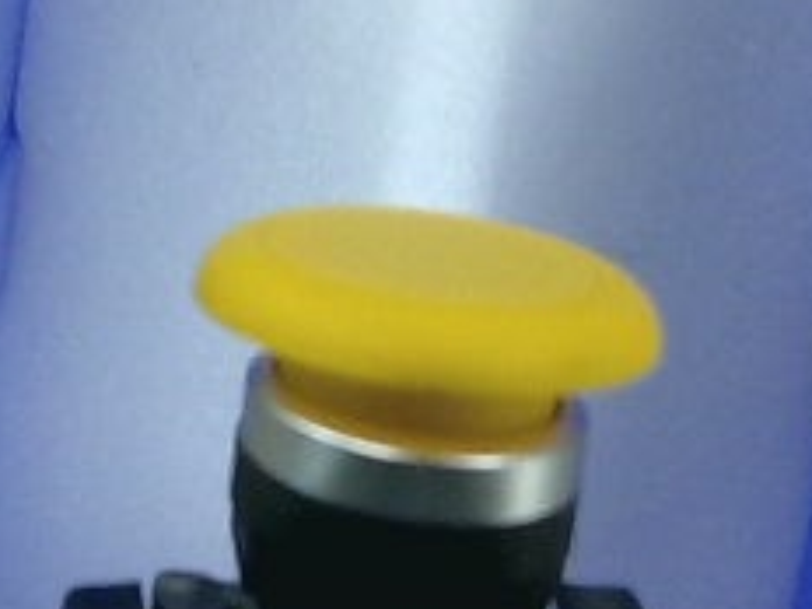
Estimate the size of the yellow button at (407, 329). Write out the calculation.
True size ≈ 4.0 cm
Endpoints: (212, 313), (659, 350)
Size in the image = √((659 − 212)² + (350 − 313)²) = 449 px
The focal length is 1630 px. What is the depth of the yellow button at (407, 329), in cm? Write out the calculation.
Distance from the camera = focal length × true size / size in the image = 1630 × 4.0 / 449 = 14.5 cm
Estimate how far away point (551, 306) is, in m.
0.141
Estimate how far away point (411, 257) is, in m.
0.149
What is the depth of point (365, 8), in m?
0.318
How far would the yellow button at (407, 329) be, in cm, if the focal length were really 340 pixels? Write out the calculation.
Distance from the camera = focal length × true size / size in the image = 340 × 4.0 / 449 = 3.0 cm
